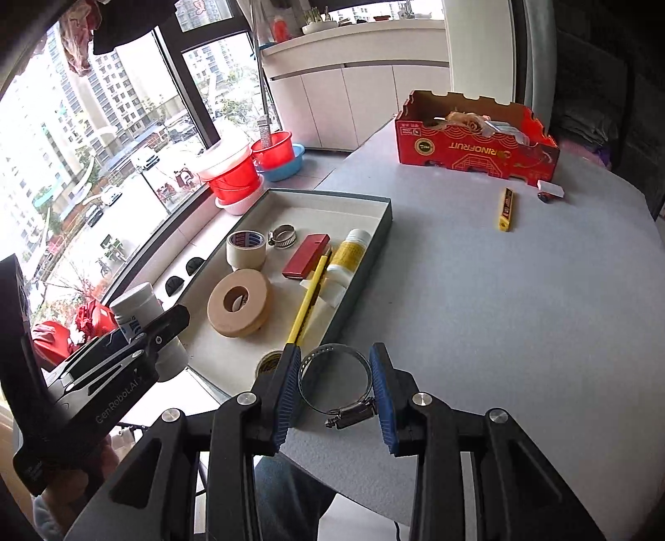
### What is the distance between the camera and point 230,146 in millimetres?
1086 millimetres.

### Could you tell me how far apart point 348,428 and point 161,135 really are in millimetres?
Estimated: 1642 millimetres.

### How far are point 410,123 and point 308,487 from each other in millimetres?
555 millimetres or so.

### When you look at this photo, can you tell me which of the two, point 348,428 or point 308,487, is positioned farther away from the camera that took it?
I think point 308,487.

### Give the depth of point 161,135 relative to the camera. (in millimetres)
I'd say 1040 millimetres.

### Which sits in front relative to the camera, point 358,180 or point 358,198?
Should be point 358,198.

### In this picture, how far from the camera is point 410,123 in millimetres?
I'd estimate 342 millimetres.

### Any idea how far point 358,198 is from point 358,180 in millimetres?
Estimated: 103 millimetres.

